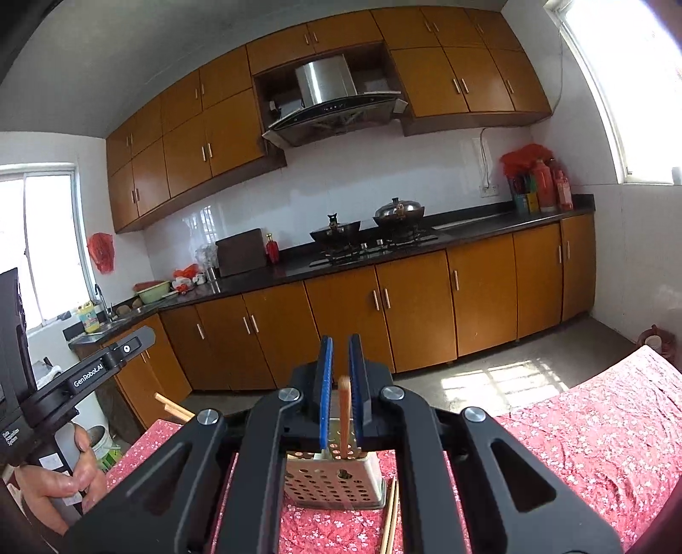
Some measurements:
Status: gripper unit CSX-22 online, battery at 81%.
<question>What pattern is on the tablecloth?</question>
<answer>Small white floral print</answer>
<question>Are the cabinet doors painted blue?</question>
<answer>No, the cabinet doors are brown.</answer>
<question>Which one is less deep in the scene, the surface at <177, 99> or the holder at <331, 480>?</question>
<answer>the holder at <331, 480></answer>
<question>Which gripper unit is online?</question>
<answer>The gripper unit online is CSX-22.</answer>
<question>Identify whichever of the surface at <463, 323> and the surface at <162, 289> lies farther from the camera.</question>
<answer>the surface at <162, 289></answer>
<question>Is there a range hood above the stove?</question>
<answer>Yes, there is.</answer>
